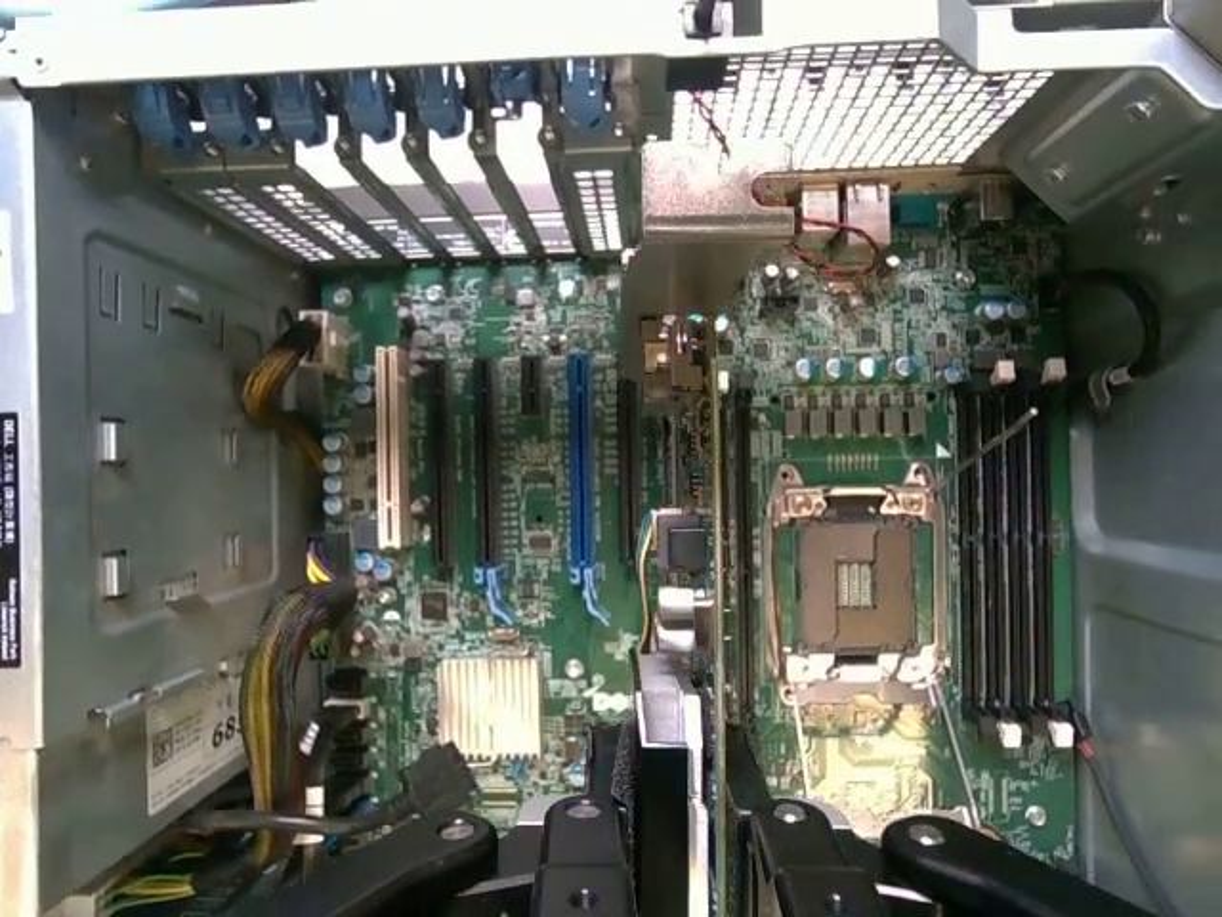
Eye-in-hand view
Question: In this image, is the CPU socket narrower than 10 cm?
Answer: yes

